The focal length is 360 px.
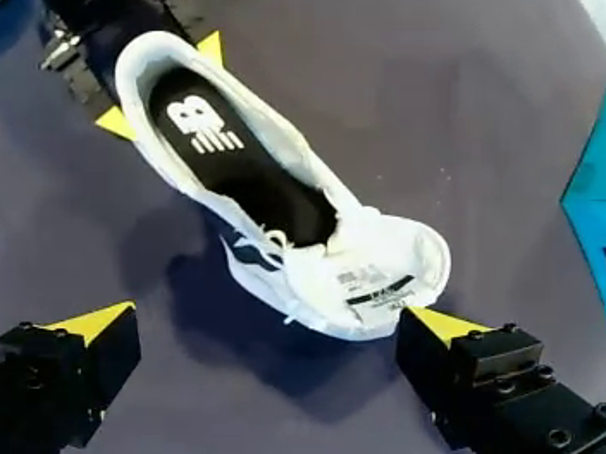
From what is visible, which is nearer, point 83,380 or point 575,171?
point 83,380

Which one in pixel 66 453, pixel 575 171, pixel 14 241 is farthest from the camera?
pixel 575 171

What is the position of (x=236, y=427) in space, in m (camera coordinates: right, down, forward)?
(-0.061, 0.203, 0.319)

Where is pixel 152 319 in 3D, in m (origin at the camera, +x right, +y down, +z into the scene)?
(-0.130, 0.084, 0.293)

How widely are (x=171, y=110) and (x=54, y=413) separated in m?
0.235

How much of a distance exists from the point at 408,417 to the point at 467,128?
320 millimetres

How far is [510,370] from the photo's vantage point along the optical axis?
0.247 ft

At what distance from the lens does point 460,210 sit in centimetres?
34.6

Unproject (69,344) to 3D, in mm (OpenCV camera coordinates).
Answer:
(-51, 29, 66)

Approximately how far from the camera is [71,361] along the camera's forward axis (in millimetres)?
63

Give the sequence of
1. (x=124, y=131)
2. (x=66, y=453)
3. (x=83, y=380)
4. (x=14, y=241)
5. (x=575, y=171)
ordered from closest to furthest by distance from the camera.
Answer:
(x=83, y=380)
(x=124, y=131)
(x=14, y=241)
(x=66, y=453)
(x=575, y=171)

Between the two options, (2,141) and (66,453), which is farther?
(66,453)

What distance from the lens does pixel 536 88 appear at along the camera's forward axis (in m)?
0.361

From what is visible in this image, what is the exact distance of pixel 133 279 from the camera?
0.286 meters

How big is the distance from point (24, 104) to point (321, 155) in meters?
0.284

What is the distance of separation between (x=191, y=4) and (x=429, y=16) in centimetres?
24.9

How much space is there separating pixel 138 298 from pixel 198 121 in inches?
6.36

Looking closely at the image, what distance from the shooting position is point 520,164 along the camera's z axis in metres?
0.361

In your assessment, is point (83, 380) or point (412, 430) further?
point (412, 430)

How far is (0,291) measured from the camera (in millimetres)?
259

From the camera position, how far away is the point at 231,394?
1.031 feet

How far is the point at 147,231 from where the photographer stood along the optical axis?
11.23 inches

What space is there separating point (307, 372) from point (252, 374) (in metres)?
0.052
